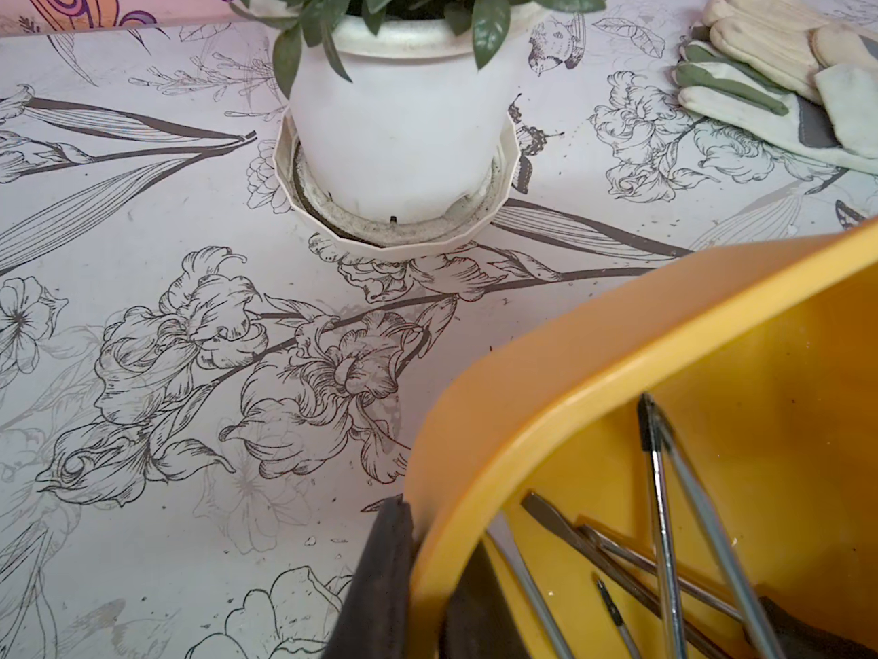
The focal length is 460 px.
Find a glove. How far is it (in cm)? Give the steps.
Location: (722, 93)
Edges: (839, 165), (862, 69)
Apparent size = √((862 - 839)² + (165 - 69)²) = 99 px
Physical size ≈ 7.3 cm
Depth = focal length · physical size / apparent size = 460 · 7.3 / 99 = 33.9 cm
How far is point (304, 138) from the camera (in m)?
0.264
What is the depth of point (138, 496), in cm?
22.0
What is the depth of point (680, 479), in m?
0.158
